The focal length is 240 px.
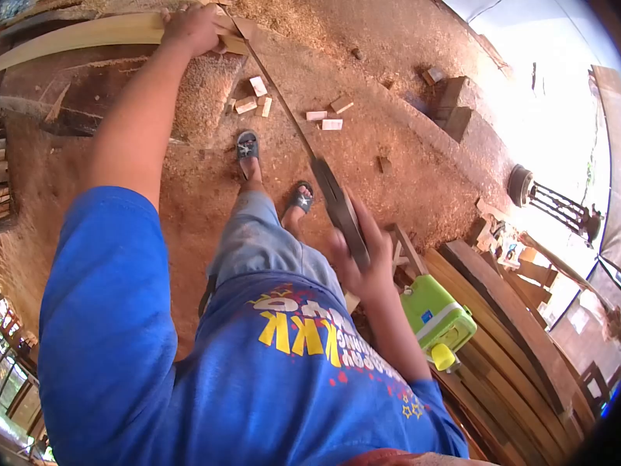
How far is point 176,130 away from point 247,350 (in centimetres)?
46.0

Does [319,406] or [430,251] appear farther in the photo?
[430,251]

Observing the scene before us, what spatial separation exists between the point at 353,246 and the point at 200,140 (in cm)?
38.3

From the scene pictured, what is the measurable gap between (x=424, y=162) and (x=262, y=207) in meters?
1.088

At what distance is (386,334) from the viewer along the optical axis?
325 mm

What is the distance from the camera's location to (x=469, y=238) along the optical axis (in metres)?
1.464

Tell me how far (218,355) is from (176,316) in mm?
1725

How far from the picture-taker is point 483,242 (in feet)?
4.723

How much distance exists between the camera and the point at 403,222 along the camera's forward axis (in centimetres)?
141.5

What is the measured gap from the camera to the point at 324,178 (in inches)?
11.01

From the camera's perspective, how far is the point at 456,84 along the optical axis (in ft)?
5.014

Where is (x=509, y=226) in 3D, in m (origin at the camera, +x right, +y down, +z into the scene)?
(1.676, -0.036, 1.476)

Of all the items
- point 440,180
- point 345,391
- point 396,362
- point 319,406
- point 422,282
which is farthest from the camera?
point 440,180

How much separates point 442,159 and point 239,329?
4.742 ft

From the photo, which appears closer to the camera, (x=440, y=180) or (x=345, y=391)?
(x=345, y=391)

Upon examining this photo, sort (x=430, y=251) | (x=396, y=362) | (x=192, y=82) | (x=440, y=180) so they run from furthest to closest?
(x=430, y=251) > (x=440, y=180) > (x=192, y=82) > (x=396, y=362)

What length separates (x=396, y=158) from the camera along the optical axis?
49.06 inches

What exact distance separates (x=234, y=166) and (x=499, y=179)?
1.955 meters

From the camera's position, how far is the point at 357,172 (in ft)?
4.080

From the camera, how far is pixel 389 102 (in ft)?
3.439

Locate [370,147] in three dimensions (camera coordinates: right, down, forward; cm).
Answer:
(33.4, -46.0, 121.0)

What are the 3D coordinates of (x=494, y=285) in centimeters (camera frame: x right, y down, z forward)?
(111.9, 32.1, 109.0)

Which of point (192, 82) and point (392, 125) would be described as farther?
point (392, 125)
